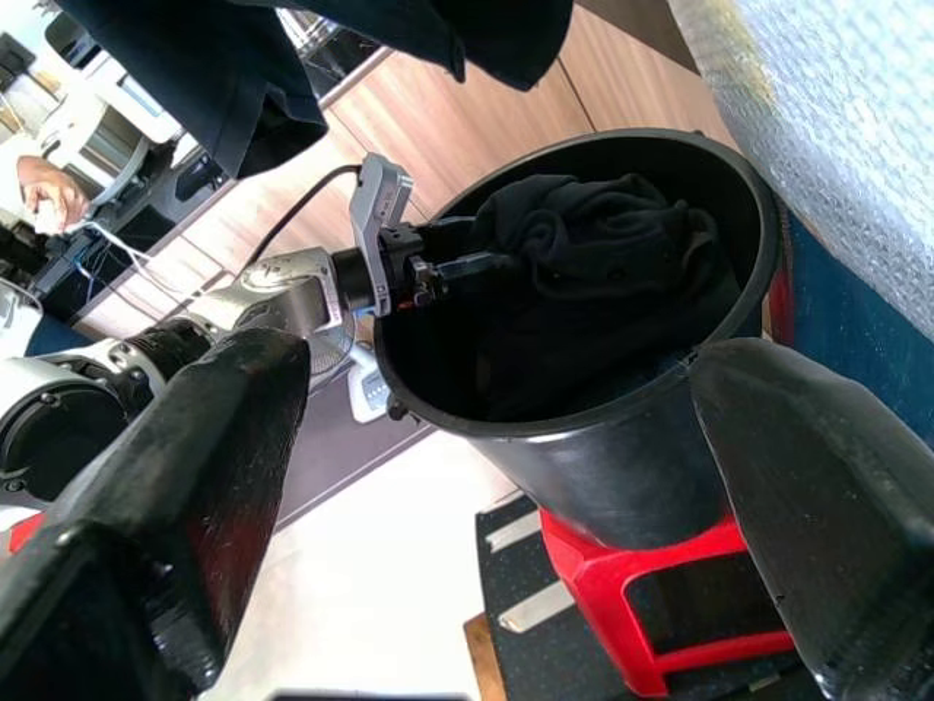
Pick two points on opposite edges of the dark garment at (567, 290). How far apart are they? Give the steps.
True size ≈ 19.8 cm
Edge pixels: (466, 315), (723, 253)
Size in pixels = √((723 − 466)² + (315 − 253)²) = 264 px
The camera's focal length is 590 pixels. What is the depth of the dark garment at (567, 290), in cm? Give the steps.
Distance = focal length × true size / size in pixels = 590 × 19.8 / 264 = 44.2 cm
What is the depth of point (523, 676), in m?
0.833
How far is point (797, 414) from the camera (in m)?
0.070
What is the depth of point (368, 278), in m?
0.411
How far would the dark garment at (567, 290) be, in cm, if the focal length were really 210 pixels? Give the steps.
Distance = focal length × true size / size in pixels = 210 × 19.8 / 264 = 15.8 cm
